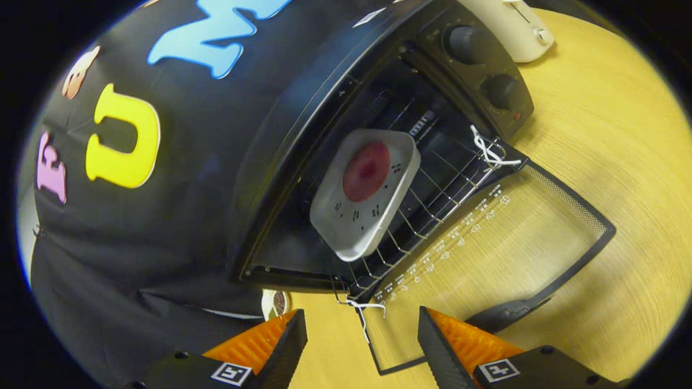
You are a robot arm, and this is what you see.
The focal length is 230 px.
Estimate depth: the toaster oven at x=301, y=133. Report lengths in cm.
Roughly 14 cm from the viewpoint.
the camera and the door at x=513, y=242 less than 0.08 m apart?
No.
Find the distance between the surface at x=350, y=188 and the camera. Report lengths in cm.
About 30 cm.
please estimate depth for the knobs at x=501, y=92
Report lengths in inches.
About 5 in.
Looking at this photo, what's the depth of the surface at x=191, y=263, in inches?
The camera is 23 in from the surface at x=191, y=263.
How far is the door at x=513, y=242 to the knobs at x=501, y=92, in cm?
I get 16 cm.
